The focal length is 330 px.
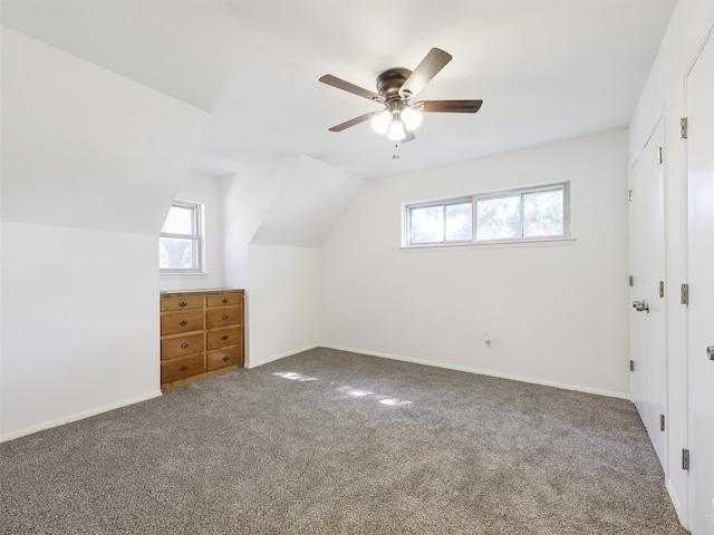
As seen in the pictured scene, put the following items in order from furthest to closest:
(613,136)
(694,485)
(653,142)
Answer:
(613,136) → (653,142) → (694,485)

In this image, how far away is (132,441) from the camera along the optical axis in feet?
7.44

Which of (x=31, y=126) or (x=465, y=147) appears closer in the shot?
(x=31, y=126)

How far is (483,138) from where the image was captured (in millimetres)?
3158

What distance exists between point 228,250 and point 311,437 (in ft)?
9.13

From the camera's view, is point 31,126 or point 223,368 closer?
point 31,126

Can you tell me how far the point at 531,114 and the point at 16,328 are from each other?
417 cm

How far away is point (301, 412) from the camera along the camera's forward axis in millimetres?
2711

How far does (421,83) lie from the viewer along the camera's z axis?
5.87 ft

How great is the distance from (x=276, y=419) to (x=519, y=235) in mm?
2967

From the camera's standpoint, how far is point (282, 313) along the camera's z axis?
4.51 m

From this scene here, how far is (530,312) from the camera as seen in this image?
3.39 meters

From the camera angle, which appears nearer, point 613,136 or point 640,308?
point 640,308

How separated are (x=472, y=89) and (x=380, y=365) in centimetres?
303

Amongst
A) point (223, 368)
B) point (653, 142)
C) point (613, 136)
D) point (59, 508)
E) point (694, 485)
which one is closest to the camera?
point (694, 485)

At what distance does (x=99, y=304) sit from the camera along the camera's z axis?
281cm

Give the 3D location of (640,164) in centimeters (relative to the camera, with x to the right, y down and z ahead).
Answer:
(201, -73, 237)

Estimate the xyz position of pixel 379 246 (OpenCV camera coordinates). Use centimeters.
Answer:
(30, -28, 445)

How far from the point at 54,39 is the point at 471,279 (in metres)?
3.74

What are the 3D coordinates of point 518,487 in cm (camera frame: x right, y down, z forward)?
(85, 116, 176)

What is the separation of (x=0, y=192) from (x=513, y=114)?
3693 millimetres

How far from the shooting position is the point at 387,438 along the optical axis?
229 centimetres

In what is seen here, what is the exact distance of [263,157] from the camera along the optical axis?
3.66 m
